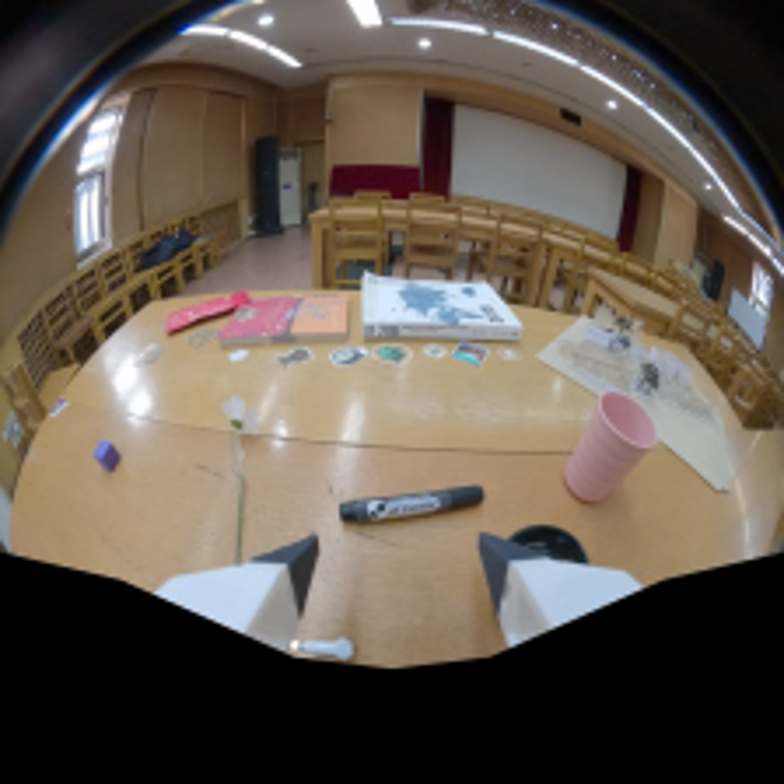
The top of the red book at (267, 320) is 2 centimeters above the table.
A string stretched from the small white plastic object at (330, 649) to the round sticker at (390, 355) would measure 40 centimeters.
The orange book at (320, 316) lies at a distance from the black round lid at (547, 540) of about 48 centimeters.
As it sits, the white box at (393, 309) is 4 centimeters tall.
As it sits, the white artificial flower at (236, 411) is 5 centimeters tall.
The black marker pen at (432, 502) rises 2 centimeters from the table.
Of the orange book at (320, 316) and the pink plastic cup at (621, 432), the pink plastic cup is taller.
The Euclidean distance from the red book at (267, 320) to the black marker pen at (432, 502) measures 43 centimeters.
